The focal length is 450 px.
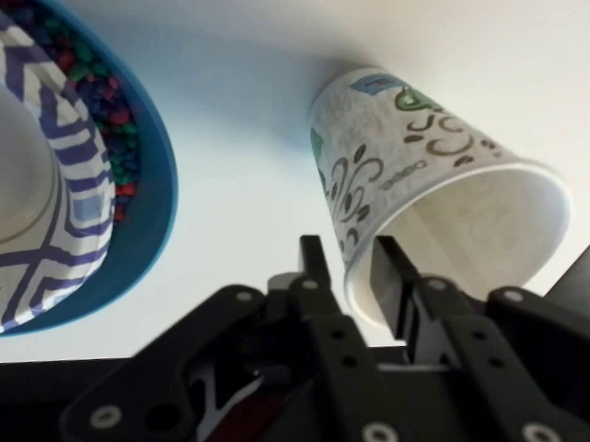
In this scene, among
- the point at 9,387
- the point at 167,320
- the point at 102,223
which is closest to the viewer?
the point at 102,223

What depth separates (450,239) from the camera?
0.219 metres

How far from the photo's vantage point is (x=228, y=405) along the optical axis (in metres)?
0.112

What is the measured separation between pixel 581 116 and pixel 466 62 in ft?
0.335

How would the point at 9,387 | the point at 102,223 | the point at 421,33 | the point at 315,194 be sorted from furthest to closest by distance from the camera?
the point at 9,387
the point at 315,194
the point at 421,33
the point at 102,223

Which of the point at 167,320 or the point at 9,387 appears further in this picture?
the point at 9,387

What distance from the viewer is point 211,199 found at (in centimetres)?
26.4

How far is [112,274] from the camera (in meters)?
0.204

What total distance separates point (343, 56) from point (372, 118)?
0.054m

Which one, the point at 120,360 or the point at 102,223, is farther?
the point at 120,360

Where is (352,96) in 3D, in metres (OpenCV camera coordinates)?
(0.026, -0.057, 0.210)

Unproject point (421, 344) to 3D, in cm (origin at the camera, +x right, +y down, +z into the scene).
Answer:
(3.4, 3.3, 12.4)

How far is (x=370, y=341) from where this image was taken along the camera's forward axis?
41.6cm

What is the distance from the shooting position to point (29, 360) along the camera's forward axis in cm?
32.1

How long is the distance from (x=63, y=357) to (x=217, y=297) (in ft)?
0.886

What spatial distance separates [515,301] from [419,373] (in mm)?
41

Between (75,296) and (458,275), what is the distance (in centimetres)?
17.8

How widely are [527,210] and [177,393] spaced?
6.14 inches

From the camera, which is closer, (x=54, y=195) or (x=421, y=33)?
(x=54, y=195)

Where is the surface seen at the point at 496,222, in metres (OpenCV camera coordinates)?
(0.087, 0.001, 0.202)

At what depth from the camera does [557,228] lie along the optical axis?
175 millimetres

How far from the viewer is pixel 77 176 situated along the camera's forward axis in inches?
5.65

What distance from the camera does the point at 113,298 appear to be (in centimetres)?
20.7
